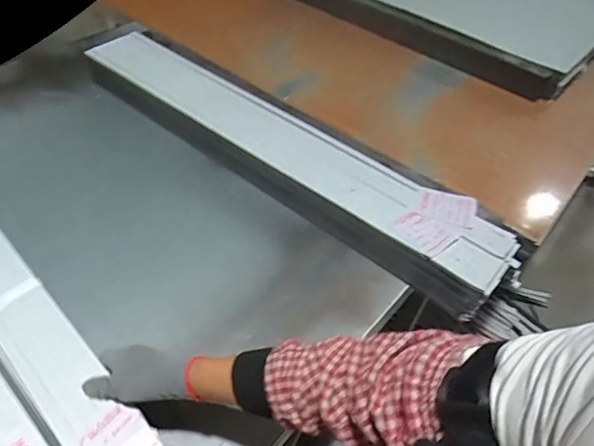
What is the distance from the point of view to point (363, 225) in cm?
77.9

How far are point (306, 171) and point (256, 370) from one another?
0.42 meters

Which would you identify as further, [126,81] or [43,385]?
[126,81]

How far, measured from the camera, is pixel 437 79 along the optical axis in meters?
1.28

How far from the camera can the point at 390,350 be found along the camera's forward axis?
35.7 cm

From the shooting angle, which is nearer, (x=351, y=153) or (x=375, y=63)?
(x=351, y=153)

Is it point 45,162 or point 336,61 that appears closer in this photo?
point 45,162

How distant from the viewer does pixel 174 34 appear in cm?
171.6

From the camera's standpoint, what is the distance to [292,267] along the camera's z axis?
2.538ft

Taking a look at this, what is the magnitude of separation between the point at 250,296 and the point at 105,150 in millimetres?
564

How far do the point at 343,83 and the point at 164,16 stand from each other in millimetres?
804

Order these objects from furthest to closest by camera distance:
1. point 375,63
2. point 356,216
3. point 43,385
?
point 375,63
point 356,216
point 43,385

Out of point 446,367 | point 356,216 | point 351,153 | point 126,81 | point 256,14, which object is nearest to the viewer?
point 446,367

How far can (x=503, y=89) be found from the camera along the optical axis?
1213 mm

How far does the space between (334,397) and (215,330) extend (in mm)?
368

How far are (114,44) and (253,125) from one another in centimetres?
42.0

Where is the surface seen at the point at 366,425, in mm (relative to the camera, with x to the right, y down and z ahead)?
(53, 152, 347)

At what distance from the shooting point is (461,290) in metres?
0.72

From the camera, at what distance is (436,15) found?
229.0 centimetres

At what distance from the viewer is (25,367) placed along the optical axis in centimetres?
56.1

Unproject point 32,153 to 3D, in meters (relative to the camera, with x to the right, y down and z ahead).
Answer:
(-0.588, -0.154, 1.027)

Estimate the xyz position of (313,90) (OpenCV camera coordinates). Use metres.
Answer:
(0.053, -0.417, 1.452)

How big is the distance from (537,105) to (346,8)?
59.3 cm
